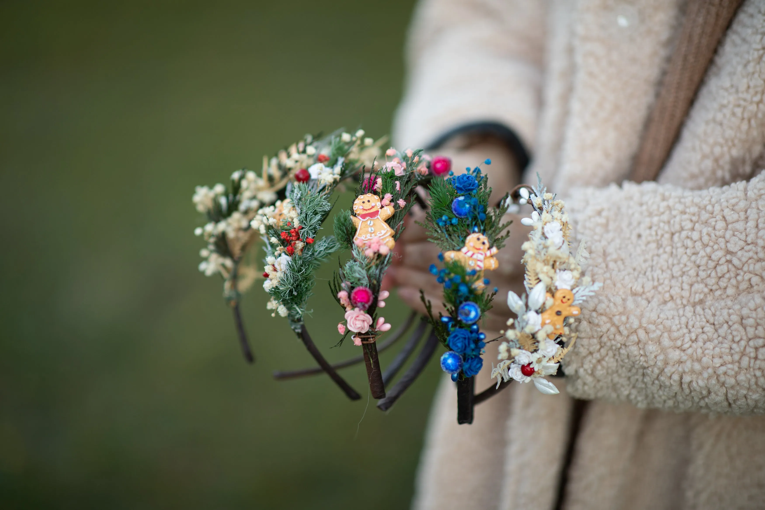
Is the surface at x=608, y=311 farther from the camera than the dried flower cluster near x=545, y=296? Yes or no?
Yes.
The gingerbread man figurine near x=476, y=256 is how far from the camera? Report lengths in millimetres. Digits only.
269
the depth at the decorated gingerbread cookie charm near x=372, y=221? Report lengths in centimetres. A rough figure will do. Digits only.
28
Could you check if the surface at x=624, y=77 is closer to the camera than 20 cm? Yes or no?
No.
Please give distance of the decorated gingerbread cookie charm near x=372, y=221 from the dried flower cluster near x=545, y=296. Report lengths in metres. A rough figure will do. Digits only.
0.10
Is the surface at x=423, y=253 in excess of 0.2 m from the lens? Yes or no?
Yes.
